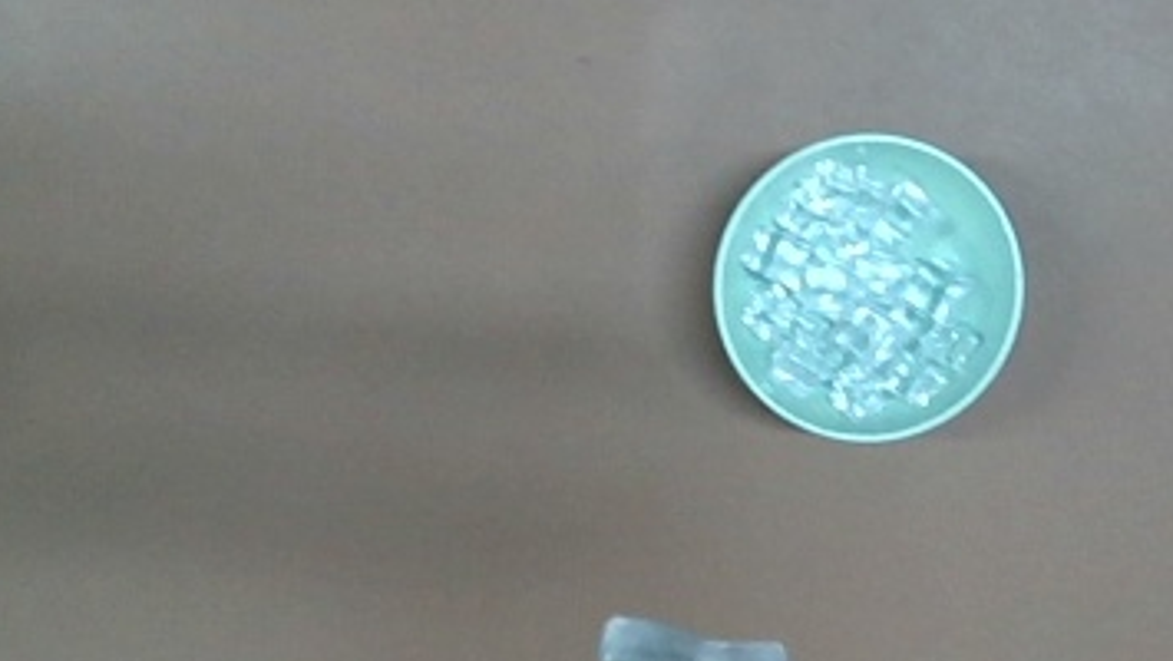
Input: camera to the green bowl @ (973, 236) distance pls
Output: About 22.8 inches
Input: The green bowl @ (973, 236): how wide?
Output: About 5.4 inches
